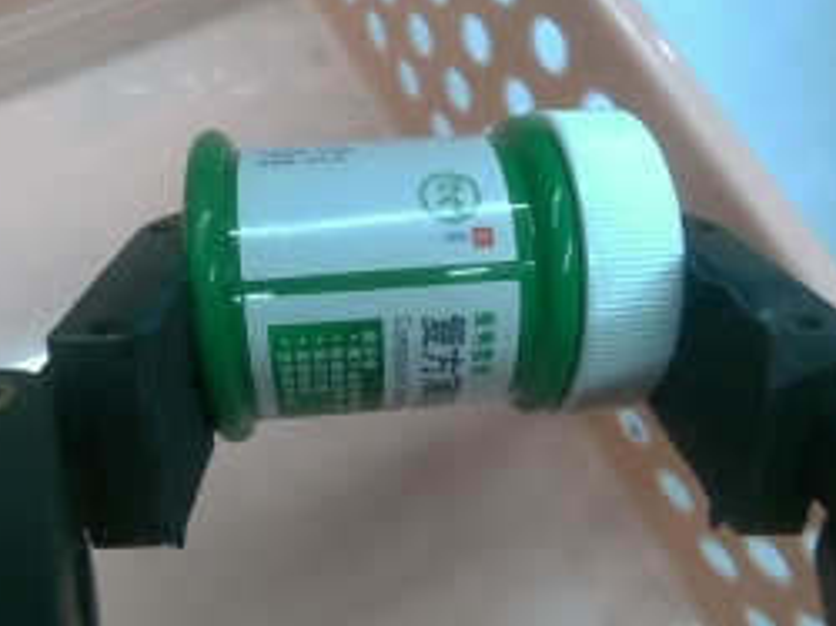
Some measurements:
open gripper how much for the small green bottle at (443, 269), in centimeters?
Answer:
2.9 centimeters
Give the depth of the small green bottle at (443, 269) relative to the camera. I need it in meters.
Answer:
0.074 meters
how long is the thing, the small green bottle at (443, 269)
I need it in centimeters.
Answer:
5.1 centimeters
